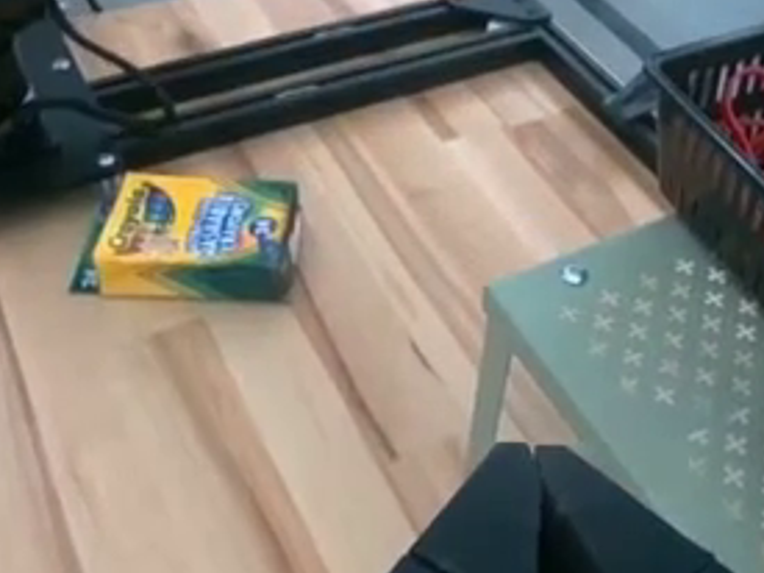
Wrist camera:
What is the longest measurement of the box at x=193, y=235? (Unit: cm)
10.8 centimeters
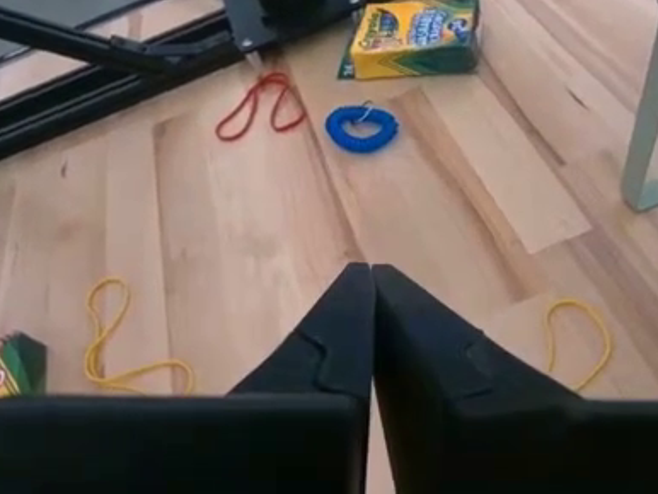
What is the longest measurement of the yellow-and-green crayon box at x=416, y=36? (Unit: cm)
10.7 centimeters
